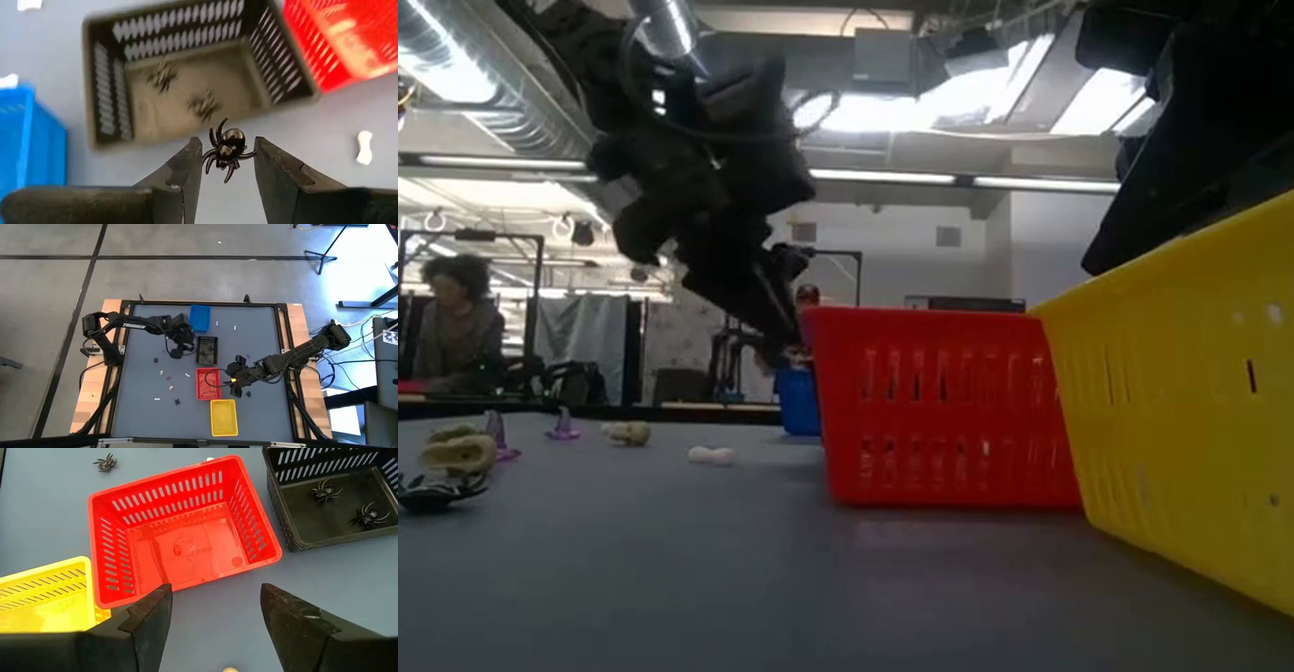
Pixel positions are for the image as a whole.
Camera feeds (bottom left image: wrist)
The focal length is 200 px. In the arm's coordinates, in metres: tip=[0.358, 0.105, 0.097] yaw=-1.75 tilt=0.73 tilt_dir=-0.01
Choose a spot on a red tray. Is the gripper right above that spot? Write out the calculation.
Red tray: at (180, 535)
Spot straight below the gripper: (223, 613)
Error right in the image ≈ -0.045 m
Error up in the image ≈ 0.086 m
Image right, in the arm's axes = (cos(yaw), sin(yaw)) = (cos(-1.75), sin(-1.75)) = (-0.178, -0.984)
Image up, in the arm's axes = (-sin(yaw), cos(yaw)) = (0.984, -0.178)
Move = error right × image right + error up × image up = -0.045 × (-0.178, -0.984) + 0.086 × (0.984, -0.178) = (0.093, 0.029) m
New position = tip + move = (0.358, 0.105) + (0.093, 0.029) = (0.451, 0.134) m
Distance to move = √(0.093² + 0.029²) = 0.097 m
Lined up (within 0.02 m)? 0.097 ≥ 0.02, so no
